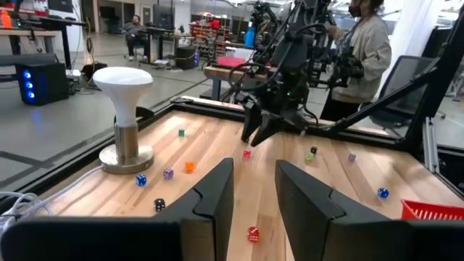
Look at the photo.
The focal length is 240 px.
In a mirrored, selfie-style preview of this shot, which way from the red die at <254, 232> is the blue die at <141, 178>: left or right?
right
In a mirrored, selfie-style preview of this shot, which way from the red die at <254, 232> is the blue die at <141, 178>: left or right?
right
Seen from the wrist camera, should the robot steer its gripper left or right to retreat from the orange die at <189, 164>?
right
